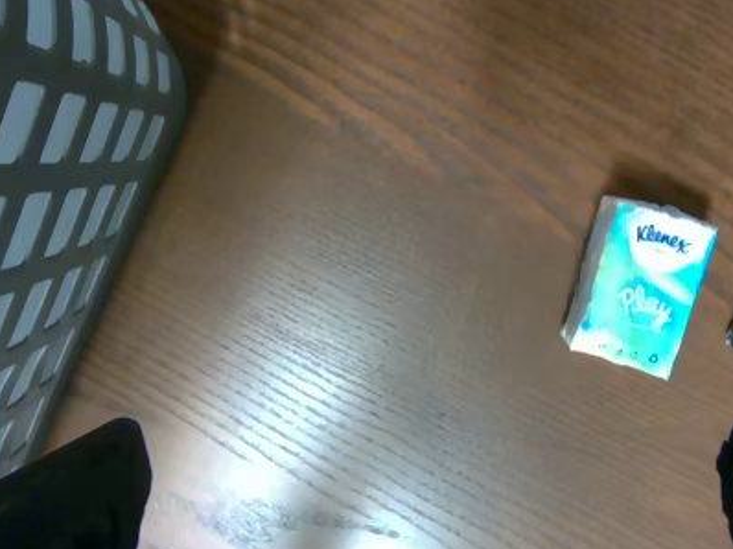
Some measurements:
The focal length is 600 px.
To grasp the teal tissue packet, what opening width is needed? (in inches) Digits only.
2.1

In the actual world, the grey slatted basket at (11, 91) is how far from the teal tissue packet at (651, 244)? (in inches) Digits only.
9.6

depth from camera for the grey slatted basket
(in inches) Digits only.
6.0

Compute the real length of the teal tissue packet. (in inches) Digits only.
2.9

Estimate the distance from the camera to the teal tissue packet. (in inches) Digits only.
10.8

